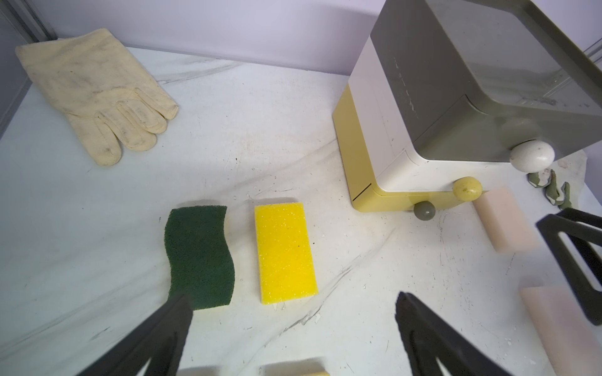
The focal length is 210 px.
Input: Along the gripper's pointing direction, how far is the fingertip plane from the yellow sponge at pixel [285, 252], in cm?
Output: 14.2 centimetres in the pointing direction.
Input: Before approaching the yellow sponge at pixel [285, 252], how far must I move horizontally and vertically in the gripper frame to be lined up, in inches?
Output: To center the yellow sponge at pixel [285, 252] on the tool axis, the gripper moves 0.5 inches to the left and 4.2 inches down.
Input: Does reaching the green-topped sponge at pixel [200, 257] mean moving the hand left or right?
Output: Looks like left.
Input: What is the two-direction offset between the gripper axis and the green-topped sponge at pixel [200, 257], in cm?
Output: Go 11.1 centimetres to the left and 9.3 centimetres down.
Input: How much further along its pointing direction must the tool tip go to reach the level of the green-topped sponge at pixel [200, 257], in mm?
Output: 121 millimetres more.
